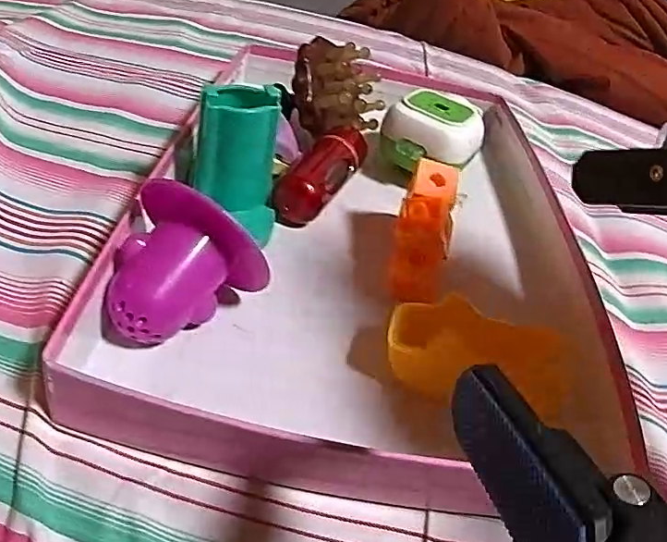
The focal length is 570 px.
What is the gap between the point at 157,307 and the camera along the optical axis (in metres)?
0.178

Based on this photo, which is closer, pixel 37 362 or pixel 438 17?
pixel 37 362

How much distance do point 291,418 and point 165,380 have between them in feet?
0.143

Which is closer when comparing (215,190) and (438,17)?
(215,190)

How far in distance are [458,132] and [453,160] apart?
0.015 m

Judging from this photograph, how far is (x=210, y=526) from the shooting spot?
14.8 centimetres

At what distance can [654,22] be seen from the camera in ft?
2.184

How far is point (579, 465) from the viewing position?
0.084 metres

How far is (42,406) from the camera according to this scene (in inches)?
6.24

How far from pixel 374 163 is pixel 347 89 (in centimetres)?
4.7

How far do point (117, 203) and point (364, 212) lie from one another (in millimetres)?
121

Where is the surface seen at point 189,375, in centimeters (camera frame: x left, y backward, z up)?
(4.8, -18.7, -3.6)

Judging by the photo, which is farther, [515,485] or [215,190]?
[215,190]

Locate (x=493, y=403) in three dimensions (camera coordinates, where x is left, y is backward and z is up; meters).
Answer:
(-0.031, -0.103, -0.025)

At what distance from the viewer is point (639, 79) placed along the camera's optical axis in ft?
1.790

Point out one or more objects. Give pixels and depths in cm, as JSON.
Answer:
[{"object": "orange block", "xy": [424, 231], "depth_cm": 23.3}, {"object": "brown spiky ball", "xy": [332, 88], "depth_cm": 30.0}, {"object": "purple funnel-shaped toy", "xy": [179, 268], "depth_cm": 18.2}, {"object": "teal cup", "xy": [239, 153], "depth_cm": 23.5}, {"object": "red cylinder", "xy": [322, 180], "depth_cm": 26.3}, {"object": "green-and-white box", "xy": [433, 129], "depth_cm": 28.9}]

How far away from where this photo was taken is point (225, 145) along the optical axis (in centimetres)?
23.1

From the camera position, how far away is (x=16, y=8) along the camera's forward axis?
1.431ft
